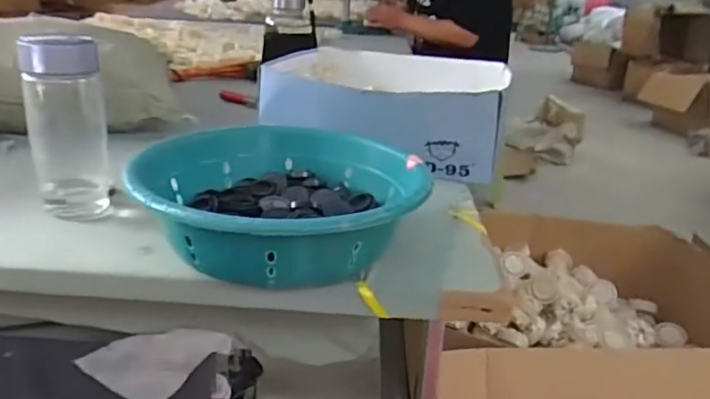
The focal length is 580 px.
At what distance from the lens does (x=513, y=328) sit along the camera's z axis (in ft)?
3.934

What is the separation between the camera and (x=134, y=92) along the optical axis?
2.757 feet

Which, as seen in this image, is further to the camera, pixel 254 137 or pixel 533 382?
pixel 533 382

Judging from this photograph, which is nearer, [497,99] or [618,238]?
[497,99]

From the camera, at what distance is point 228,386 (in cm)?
100.1

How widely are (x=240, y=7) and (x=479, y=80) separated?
6.162ft

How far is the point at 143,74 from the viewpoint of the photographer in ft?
2.779

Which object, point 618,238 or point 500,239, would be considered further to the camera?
point 618,238

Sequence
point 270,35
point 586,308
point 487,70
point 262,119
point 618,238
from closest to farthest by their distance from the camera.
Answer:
point 262,119 → point 487,70 → point 270,35 → point 586,308 → point 618,238

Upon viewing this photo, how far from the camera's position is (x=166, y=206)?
425mm

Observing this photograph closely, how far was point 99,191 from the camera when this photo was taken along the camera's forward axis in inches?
24.05

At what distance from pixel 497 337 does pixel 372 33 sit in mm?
1264

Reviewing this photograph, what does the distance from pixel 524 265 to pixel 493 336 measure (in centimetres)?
24.6

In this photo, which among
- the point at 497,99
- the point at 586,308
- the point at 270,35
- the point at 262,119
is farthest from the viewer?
the point at 586,308

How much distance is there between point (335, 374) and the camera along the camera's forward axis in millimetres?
1238

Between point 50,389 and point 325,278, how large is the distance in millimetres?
330

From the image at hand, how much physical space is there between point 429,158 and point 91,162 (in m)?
0.394

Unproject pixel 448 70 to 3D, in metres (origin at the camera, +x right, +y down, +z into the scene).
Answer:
(0.152, -0.210, 0.949)

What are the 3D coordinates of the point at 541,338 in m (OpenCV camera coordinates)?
(0.385, 0.287, 1.204)

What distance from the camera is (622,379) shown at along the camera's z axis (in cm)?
123.1

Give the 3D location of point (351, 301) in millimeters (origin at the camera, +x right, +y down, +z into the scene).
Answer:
(-3, 91, 516)

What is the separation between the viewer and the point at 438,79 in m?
0.947

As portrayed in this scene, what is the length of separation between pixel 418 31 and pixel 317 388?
1.435m
